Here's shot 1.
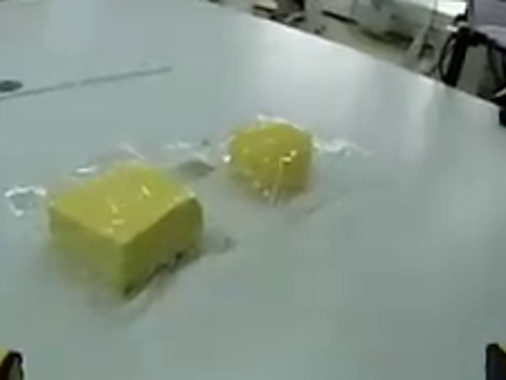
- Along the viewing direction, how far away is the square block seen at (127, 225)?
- 285 mm.
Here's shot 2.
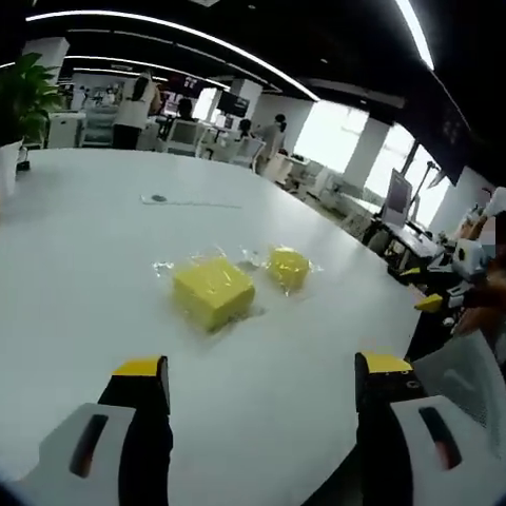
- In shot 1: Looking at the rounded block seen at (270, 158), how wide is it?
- 78 mm.
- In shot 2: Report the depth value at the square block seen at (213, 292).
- 254 mm.
